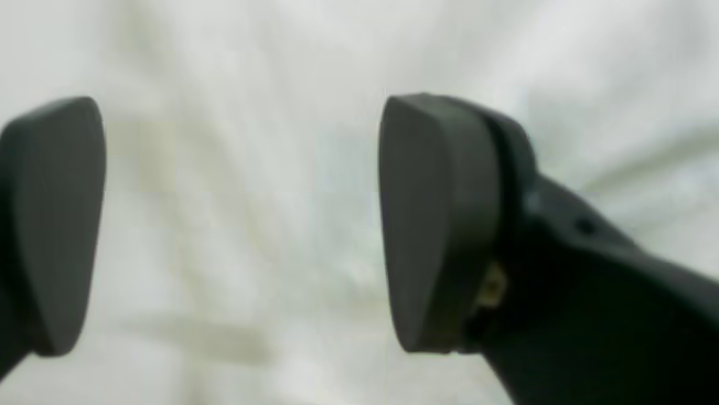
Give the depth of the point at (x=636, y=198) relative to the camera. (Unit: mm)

204 mm.

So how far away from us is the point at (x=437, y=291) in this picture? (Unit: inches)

3.5 in.

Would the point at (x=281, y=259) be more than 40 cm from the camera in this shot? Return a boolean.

False

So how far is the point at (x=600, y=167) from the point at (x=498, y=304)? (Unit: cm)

13.0 cm.

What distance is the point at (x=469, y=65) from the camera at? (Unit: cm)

20.8 cm.

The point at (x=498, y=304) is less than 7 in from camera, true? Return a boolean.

True

